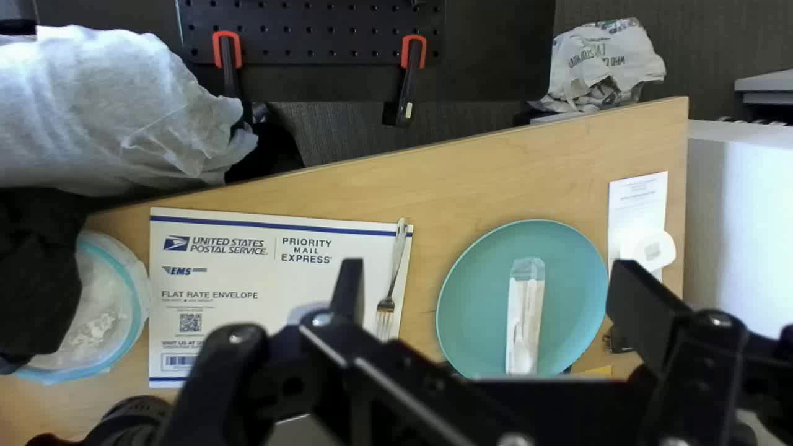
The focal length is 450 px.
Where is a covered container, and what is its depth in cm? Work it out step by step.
Position in the image: (99, 309)
Opposite edges: (64, 381), (127, 247)
Size in the image = √((127 - 64)² + (381 - 247)²) = 148 px
True size ≈ 16.3 cm
Distance = focal length · true size / size in the image = 450 · 16.3 / 148 = 49.6 cm
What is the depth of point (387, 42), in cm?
54.3
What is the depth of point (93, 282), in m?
0.51
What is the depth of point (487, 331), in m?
0.72
